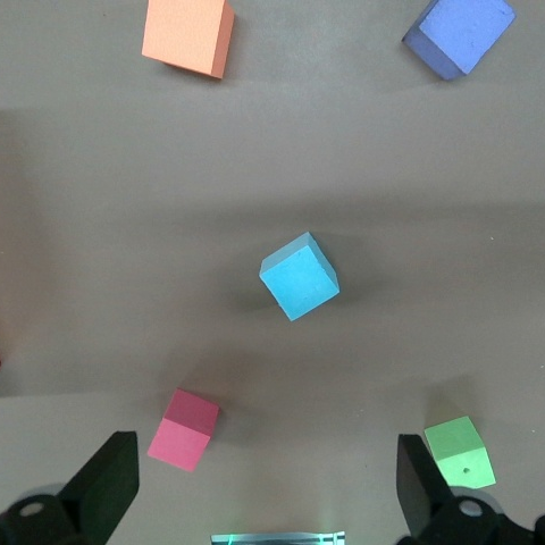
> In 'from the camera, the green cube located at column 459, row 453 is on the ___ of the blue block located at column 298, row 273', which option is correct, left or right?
right
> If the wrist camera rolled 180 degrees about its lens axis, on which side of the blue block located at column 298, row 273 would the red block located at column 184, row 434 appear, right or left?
right
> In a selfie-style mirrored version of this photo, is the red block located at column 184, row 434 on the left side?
no
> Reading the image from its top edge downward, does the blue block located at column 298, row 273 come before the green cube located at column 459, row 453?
yes
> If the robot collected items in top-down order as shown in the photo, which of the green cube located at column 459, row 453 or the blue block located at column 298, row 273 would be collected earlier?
the blue block
